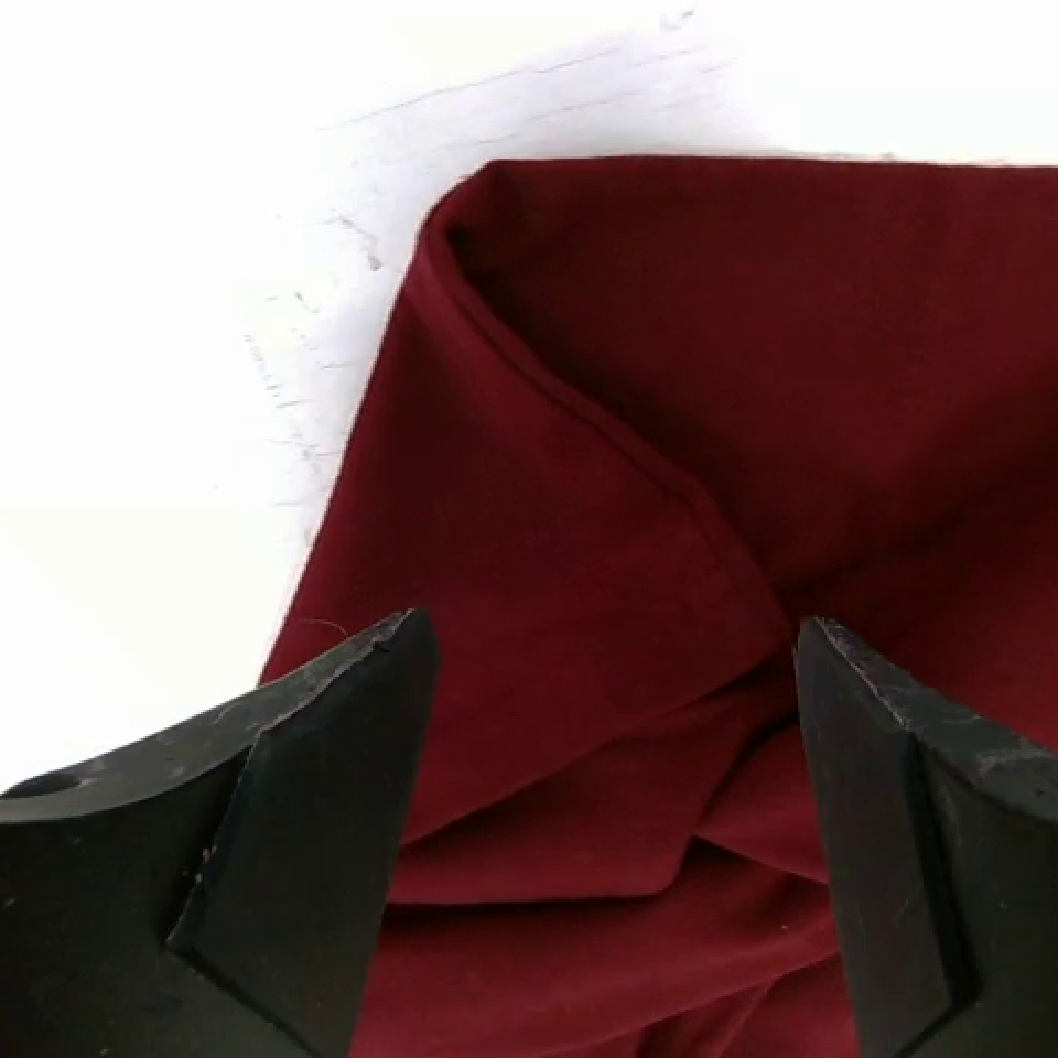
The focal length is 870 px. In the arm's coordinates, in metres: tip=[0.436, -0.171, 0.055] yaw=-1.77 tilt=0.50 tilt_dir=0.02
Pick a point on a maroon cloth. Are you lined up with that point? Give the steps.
Maroon cloth: pixel (1023, 424)
Where the gripper would land: (629, 576)
Offset right in the picture ≈ 0.071 m
Offset up in the picture ≈ 0.033 m
Picture right, in the arm's axes = (cos(yaw), sin(yaw)) = (cos(-1.77), sin(-1.77)) = (-0.198, -0.980)
Picture up, in the arm's axes = (-sin(yaw), cos(yaw)) = (0.980, -0.198)
Move = offset right * picture right + offset up * picture up = 0.071 * (-0.198, -0.980) + 0.033 * (0.980, -0.198) = (0.018, -0.076) m
Target = tip + move = (0.436, -0.171) + (0.018, -0.076) = (0.454, -0.247) m
Distance to move = sqrt(0.018^2 + (-0.076)^2) = 0.078 m
Lined up (within 0.02 m)? 0.078 >= 0.02, so no
